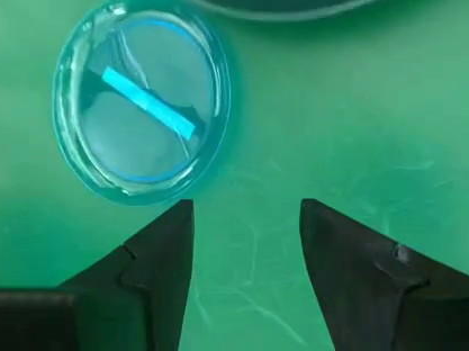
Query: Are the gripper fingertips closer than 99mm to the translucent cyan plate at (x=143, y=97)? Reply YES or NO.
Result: NO
